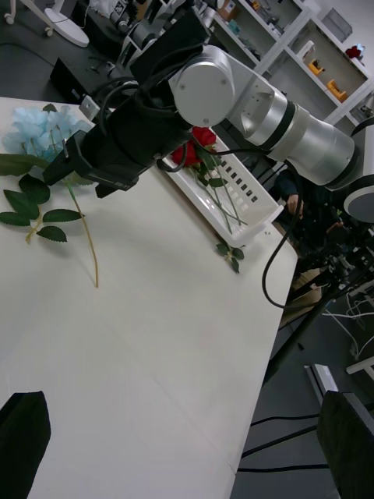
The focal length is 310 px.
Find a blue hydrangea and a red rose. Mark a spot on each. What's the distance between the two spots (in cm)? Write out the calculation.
Blue hydrangea: pixel (46, 136), depth ≈ 45.3 cm
Red rose: pixel (204, 137), depth ≈ 85.3 cm
Gap across the image ≈ 29.8 cm
Depth gap = 85.3 − 45.3 = 40.0 cm
Distance = √(gap across the image² + depth gap²) = √(29.8² + 40.0²) = 49.9 cm
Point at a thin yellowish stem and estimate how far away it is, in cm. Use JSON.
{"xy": [70, 189], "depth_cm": 52.6}
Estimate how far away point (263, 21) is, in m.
5.01
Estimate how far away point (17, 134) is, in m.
0.45
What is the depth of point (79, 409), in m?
0.33
